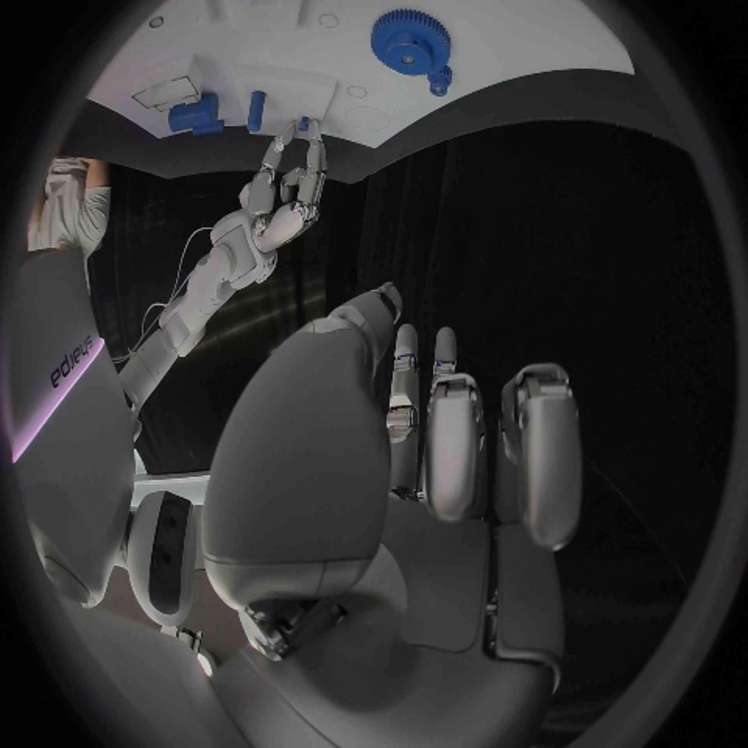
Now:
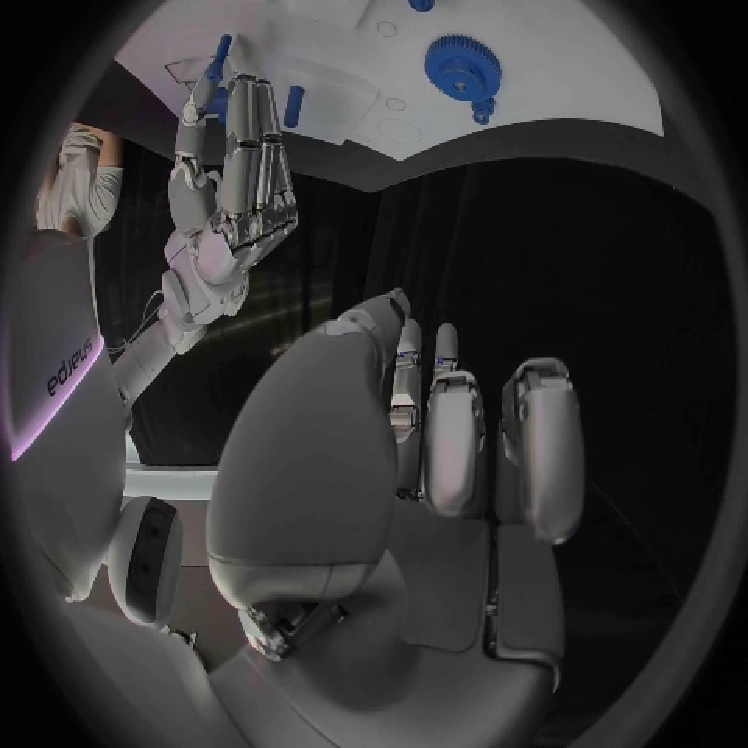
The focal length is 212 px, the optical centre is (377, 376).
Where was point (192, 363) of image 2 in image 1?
[191, 372]
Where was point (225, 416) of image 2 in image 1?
[227, 421]
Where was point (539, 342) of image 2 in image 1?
[530, 318]
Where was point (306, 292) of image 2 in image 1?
[299, 290]
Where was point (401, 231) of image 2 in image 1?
[388, 220]
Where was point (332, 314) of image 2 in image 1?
[326, 311]
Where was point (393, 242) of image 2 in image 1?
[381, 232]
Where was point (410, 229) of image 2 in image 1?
[397, 217]
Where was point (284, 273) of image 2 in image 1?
[276, 273]
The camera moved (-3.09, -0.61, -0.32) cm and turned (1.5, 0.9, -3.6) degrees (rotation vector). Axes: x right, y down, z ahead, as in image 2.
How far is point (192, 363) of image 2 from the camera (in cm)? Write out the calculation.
Same point in image 1: (191, 372)
Lens distortion: too large to triangulate
Depth by eye ≈ 91.5 cm
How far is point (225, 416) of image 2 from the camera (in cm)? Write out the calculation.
Same point in image 1: (227, 421)
Lens distortion: too large to triangulate
Depth by eye ≈ 114.4 cm
